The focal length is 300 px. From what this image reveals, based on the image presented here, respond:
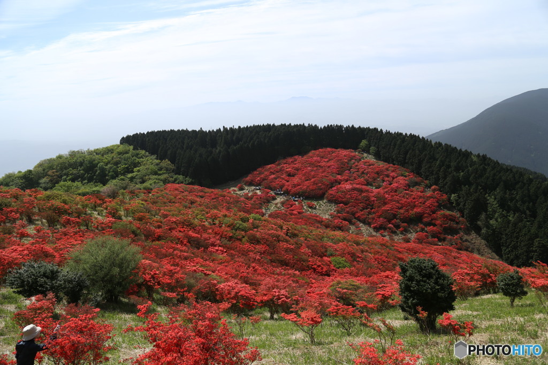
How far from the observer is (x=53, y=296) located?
10.1m

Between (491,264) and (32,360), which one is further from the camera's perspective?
(491,264)

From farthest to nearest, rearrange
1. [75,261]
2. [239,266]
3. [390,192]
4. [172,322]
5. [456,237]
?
[390,192] → [456,237] → [239,266] → [75,261] → [172,322]

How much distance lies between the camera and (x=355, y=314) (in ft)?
37.8

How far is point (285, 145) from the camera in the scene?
74.1 meters

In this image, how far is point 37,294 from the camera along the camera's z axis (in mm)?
11516

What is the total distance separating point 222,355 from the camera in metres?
6.81

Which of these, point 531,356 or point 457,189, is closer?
point 531,356

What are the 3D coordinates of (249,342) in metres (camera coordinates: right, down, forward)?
(-0.80, 5.29, 10.02)

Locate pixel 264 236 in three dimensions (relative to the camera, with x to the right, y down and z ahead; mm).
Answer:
(-829, 4807, 26875)

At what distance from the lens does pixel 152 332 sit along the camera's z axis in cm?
741

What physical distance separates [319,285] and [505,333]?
10098 mm

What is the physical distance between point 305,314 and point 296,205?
1598 inches

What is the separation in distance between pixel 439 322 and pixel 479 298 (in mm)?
9690

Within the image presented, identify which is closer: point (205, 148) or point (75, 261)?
point (75, 261)

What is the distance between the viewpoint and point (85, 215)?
23.1 m

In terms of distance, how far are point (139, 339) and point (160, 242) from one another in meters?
12.4

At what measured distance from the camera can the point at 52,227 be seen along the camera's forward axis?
2044cm

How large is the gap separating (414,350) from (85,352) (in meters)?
8.32

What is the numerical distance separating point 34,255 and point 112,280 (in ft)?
14.1

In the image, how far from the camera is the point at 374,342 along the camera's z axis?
27.9 ft

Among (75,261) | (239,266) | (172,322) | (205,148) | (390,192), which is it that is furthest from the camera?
(205,148)

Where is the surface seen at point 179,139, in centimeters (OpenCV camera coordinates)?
(-2387, -1069, 7631)
